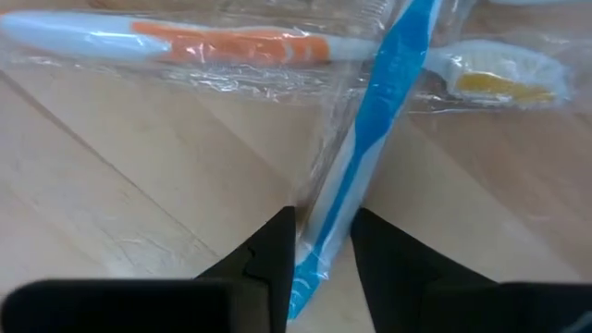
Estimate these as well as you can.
[INFO] the wrapped orange-and-white toothbrush at (204,42) sideways correction: left 0.04 meters
[INFO] fingertips to the wrapped blue toothbrush at (393,103): 0.05 meters
[INFO] range to the wrapped orange-and-white toothbrush at (204,42): 0.09 meters
